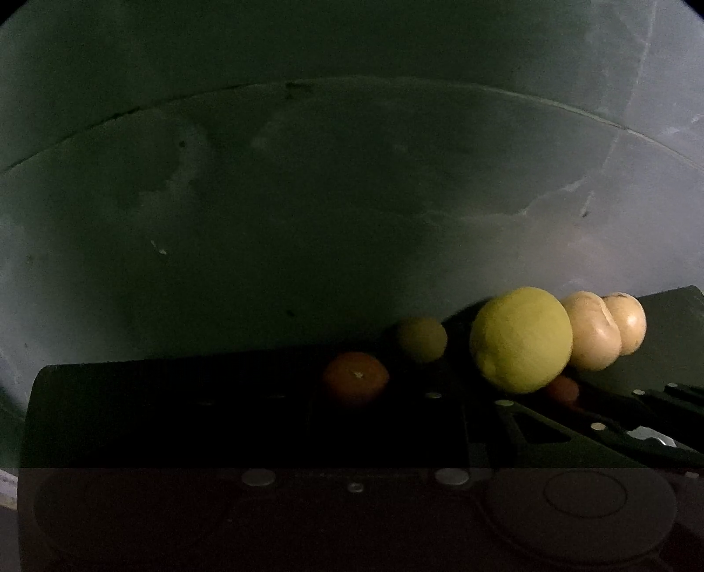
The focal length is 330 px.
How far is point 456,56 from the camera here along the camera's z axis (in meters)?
0.079

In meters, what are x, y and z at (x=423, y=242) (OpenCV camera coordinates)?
(0.027, -0.027, 0.141)

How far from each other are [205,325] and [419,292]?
0.366 ft

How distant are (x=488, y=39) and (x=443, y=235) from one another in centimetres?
8.5

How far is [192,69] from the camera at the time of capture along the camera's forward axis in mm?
69

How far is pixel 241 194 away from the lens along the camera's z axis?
0.107 m

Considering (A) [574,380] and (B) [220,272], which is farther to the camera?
(A) [574,380]

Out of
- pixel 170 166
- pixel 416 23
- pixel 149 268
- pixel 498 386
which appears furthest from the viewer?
pixel 498 386

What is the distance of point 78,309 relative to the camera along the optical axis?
0.421 ft

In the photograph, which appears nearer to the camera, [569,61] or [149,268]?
[569,61]

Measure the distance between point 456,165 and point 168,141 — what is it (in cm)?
10.2

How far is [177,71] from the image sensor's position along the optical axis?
6.8cm

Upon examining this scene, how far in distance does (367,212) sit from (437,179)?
1.17 inches

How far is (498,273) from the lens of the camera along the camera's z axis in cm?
16.6

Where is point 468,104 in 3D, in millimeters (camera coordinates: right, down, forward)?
(37, -68, 93)

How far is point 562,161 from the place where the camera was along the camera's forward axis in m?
0.114

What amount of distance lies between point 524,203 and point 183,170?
138 millimetres

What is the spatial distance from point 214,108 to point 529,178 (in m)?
0.123

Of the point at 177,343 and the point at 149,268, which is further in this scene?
the point at 177,343

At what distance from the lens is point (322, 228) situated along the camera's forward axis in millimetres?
126

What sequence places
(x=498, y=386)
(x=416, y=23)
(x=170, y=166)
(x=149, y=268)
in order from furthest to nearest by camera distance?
(x=498, y=386)
(x=149, y=268)
(x=170, y=166)
(x=416, y=23)

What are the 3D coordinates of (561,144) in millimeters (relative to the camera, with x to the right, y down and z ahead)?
(83, -66, 107)

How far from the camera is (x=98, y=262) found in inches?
4.40
